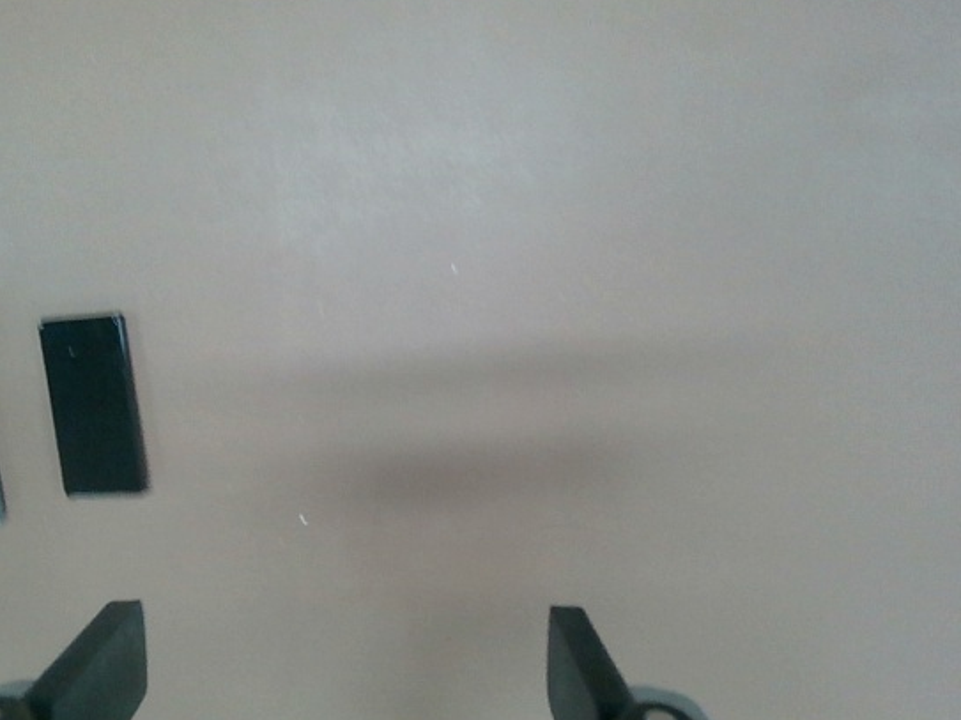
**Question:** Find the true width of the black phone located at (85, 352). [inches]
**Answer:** 3.0 in

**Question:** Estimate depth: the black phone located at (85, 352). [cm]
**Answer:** 57.0 cm

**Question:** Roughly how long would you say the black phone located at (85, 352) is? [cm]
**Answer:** 15.3 cm

